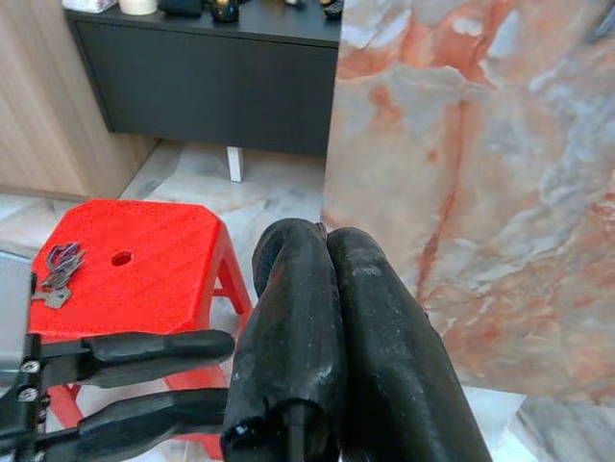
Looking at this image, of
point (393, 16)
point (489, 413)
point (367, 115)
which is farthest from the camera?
point (489, 413)

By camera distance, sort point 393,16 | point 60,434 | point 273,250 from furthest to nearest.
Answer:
point 393,16 > point 60,434 > point 273,250

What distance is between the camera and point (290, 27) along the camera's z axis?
0.978 m

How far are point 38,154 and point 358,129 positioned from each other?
42.75 inches

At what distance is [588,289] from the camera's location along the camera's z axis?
49.4cm

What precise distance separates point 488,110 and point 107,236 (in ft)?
1.901

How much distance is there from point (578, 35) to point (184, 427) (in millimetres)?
377

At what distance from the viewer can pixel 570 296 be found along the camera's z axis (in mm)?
508

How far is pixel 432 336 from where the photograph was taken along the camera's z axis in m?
0.063

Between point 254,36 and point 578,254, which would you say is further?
point 254,36

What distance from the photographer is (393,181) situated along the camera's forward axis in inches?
16.49

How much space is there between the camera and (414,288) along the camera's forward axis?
1.748 feet

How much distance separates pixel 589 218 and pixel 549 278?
102 mm

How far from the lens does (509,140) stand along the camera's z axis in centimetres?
37.0

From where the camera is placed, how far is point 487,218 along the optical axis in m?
0.436

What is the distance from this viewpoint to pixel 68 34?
103.7cm

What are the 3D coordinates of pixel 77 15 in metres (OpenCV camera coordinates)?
(-0.570, -0.519, 1.009)

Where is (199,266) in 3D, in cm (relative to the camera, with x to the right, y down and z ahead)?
(-15.6, 6.8, 59.6)

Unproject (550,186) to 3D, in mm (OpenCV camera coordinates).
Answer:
(254, -35, 398)

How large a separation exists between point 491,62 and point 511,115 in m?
0.057

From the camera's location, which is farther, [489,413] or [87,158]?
[87,158]

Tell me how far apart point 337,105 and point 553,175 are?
228mm

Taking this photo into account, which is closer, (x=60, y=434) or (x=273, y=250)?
(x=273, y=250)
